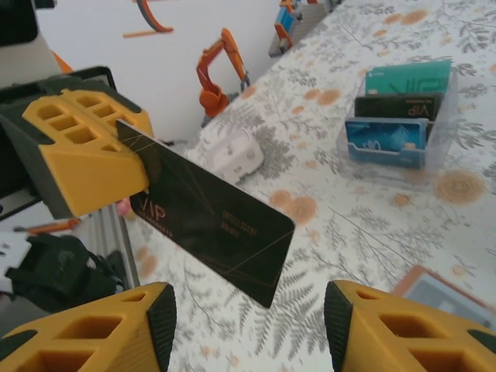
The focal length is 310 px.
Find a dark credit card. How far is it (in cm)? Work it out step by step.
Pixel: (422, 105)
Edge pixels: (355, 106), (439, 106)
Span in pixels = 439 - 355 = 84 px
Real span ~ 9.1 cm
Depth = focal length * real span / span in pixels = 310 * 9.1 / 84 = 33.6 cm
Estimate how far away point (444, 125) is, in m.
0.316
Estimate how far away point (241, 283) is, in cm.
12.3
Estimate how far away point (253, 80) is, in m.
0.778
